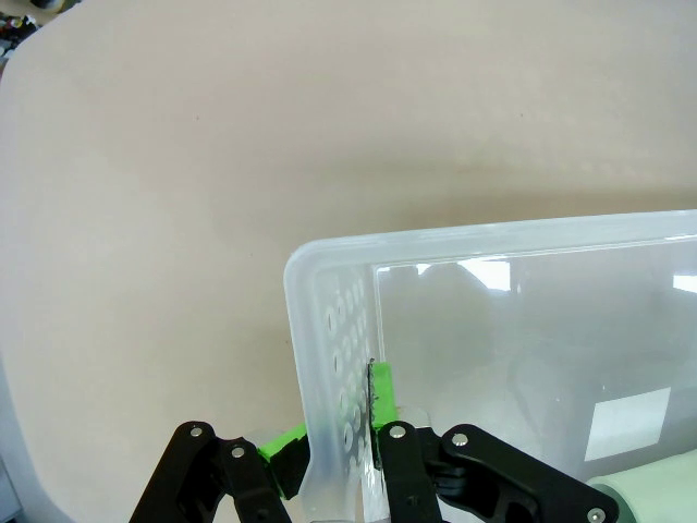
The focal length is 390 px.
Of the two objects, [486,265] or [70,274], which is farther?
[70,274]

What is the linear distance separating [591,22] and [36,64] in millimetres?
430

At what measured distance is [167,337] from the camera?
233 millimetres

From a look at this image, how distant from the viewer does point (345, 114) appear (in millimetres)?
202

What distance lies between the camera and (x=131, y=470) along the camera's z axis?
0.254 meters

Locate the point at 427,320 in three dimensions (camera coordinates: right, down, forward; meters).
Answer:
(0.043, 0.025, 0.192)

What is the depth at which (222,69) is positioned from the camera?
0.212 metres

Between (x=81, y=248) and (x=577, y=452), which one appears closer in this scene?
(x=577, y=452)

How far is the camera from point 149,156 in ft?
0.736

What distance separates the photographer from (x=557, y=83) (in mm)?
181

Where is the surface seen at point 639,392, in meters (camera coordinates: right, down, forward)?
(0.175, 0.071, 0.175)

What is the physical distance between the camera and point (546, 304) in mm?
181

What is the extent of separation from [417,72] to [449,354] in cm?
15.1

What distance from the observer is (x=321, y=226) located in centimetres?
21.0

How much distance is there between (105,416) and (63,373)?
0.170ft

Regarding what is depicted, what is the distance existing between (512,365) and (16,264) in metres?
0.375

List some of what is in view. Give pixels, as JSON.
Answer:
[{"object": "mint cup", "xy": [653, 496]}]
